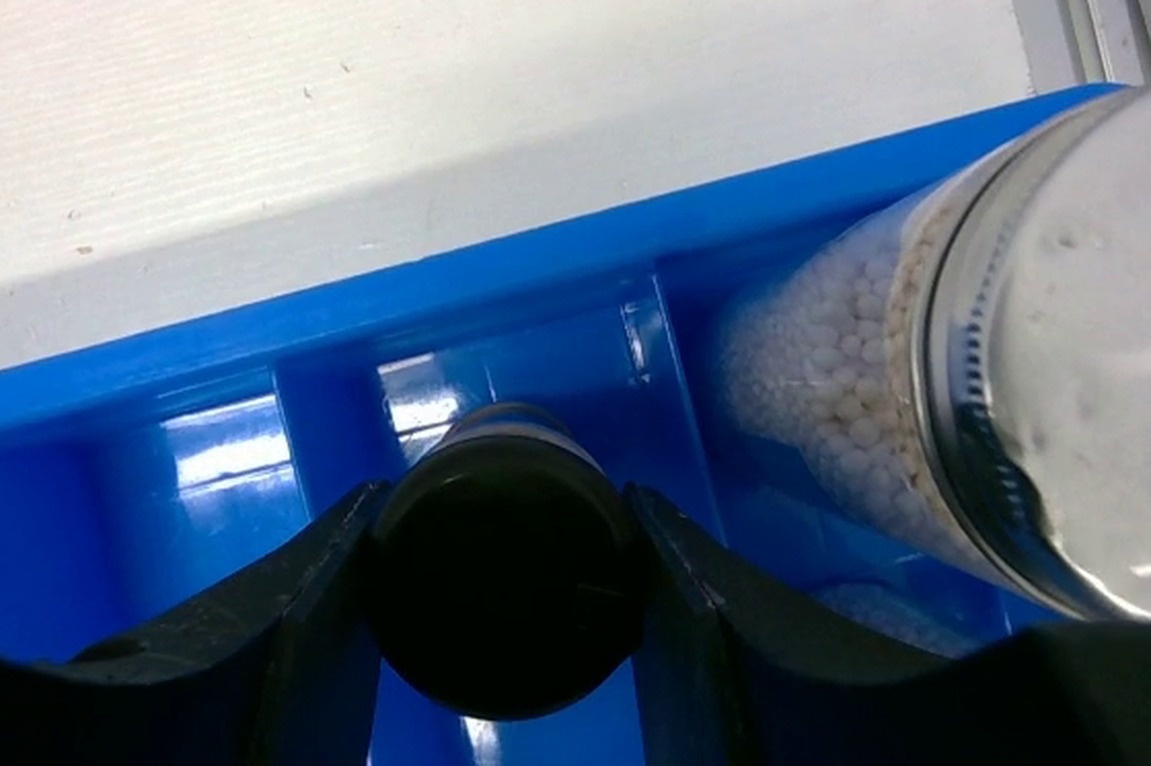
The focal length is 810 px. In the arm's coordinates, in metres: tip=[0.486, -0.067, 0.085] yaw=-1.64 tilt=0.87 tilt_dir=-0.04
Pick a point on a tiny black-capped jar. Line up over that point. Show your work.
Tiny black-capped jar: at (500, 606)
Where the gripper would land: (504, 500)
Gap right in the image ≈ 0.001 m
Gap up in the image ≈ -0.011 m
Image right, in the arm's axes = (cos(yaw), sin(yaw)) = (cos(-1.64), sin(-1.64)) = (-0.069, -0.998)
Image up, in the arm's axes = (-sin(yaw), cos(yaw)) = (0.998, -0.069)
Move = gap right · image right + gap up · image up = 0.001 · (-0.069, -0.998) + (-0.011) · (0.998, -0.069) = (-0.011, 0.000) m
New position = tip + move = (0.486, -0.067) + (-0.011, 0.000) = (0.475, -0.067) m
Length of the move = √((-0.011)² + 0.000²) = 0.011 m
Lined up before the move (within 0.02 m)? 0.011 < 0.02, so yes
